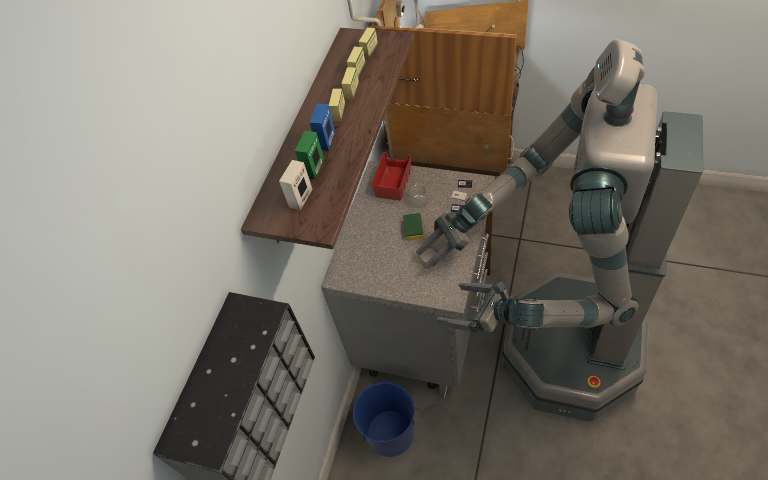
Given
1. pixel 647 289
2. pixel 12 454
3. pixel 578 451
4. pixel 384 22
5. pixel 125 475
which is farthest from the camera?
pixel 578 451

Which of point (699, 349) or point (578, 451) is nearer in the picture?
point (578, 451)

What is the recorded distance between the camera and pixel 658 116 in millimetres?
2924

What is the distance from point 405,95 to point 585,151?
2.736 ft

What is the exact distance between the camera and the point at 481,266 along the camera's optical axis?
7.291 ft

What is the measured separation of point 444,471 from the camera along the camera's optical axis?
2501 millimetres

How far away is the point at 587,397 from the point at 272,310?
143.8cm

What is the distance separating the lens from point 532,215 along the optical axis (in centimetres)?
318.9

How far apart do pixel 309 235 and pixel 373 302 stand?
0.70 meters

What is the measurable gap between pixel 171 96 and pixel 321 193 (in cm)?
47.4

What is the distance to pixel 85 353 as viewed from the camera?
1.05 m

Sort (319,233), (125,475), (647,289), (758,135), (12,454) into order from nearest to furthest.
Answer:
(12,454), (125,475), (319,233), (647,289), (758,135)

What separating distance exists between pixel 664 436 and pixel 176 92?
7.448ft

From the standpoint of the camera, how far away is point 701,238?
2992 millimetres

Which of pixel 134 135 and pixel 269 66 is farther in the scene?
pixel 269 66

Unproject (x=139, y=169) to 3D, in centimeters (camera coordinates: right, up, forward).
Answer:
(-44.0, 12.7, 111.2)

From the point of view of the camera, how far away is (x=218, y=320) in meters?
1.46

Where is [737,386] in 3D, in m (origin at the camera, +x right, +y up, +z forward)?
(1.466, -0.607, 2.561)

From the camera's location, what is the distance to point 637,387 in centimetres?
248.9

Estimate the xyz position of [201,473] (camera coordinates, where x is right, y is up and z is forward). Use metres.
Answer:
(-0.391, -0.500, 1.322)

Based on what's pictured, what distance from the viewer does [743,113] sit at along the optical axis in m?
2.79

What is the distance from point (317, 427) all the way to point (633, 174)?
1.49 meters

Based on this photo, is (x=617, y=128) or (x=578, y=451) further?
(x=578, y=451)
